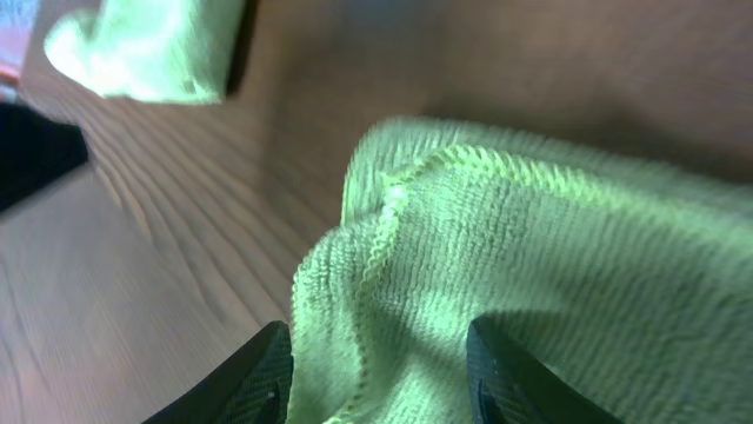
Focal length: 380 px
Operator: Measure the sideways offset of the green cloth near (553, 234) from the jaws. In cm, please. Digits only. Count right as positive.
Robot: 4.7
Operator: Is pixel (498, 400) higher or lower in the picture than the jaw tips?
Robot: lower
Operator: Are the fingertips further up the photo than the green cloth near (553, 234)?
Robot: no
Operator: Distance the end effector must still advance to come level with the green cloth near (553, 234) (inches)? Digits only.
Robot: 0.6
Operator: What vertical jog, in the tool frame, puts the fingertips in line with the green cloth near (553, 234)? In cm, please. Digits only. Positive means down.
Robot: -2.4
